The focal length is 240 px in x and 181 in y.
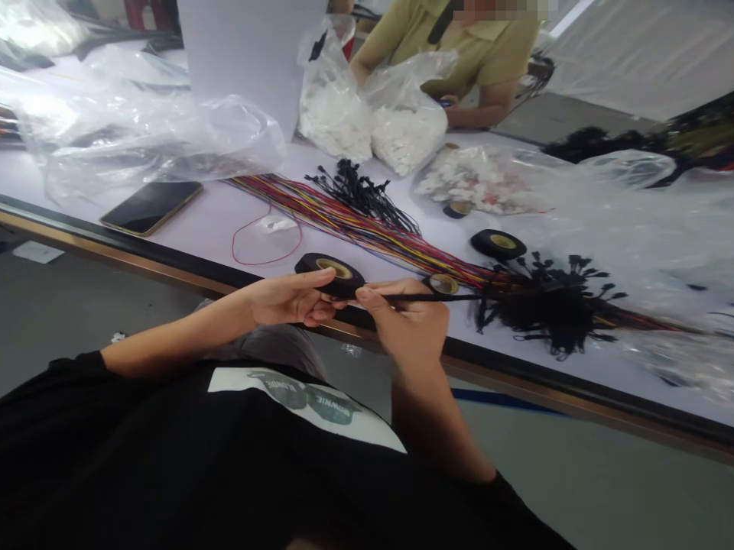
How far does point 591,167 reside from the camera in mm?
562

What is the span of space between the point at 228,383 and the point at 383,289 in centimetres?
16.5

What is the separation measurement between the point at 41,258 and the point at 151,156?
105.7cm

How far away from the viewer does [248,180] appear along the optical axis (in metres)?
0.390

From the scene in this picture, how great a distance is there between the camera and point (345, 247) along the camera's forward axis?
1.286 feet

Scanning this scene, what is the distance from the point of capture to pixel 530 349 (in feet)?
1.420

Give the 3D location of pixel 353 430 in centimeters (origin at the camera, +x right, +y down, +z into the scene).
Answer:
(-1.2, 16.1, 20.2)

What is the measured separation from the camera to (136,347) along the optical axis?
173 millimetres

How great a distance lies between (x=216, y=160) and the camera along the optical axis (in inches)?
13.70

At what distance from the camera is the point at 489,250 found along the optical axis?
0.537 meters

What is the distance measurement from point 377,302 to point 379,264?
17.8 centimetres

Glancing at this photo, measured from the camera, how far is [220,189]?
35.6 cm

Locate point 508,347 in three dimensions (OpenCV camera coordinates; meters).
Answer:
(0.172, 0.127, 0.415)

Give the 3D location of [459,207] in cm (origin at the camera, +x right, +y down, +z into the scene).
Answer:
(16.3, -17.3, 56.5)

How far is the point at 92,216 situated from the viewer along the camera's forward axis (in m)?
0.222
